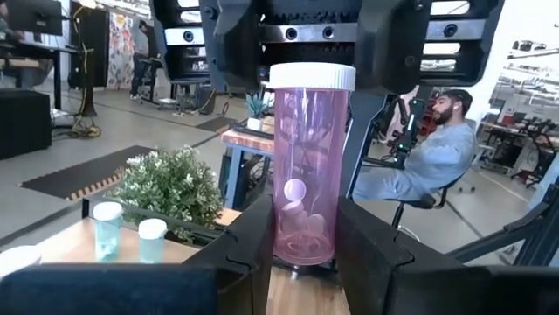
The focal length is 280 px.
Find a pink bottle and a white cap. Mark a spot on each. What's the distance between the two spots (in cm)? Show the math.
Pink bottle: pixel (313, 86), depth ~ 8.5 cm
White cap: pixel (295, 74), depth ~ 8.5 cm
Difference across the image ~ 0.6 cm
Depth difference = 8.5 - 8.5 = 0.0 cm
Distance = sqrt(difference across the image**2 + depth difference**2) = sqrt(0.6**2 + 0.0**2) = 0.6 cm
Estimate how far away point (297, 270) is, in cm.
58.3
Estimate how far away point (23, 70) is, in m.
3.021
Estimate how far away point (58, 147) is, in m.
3.031
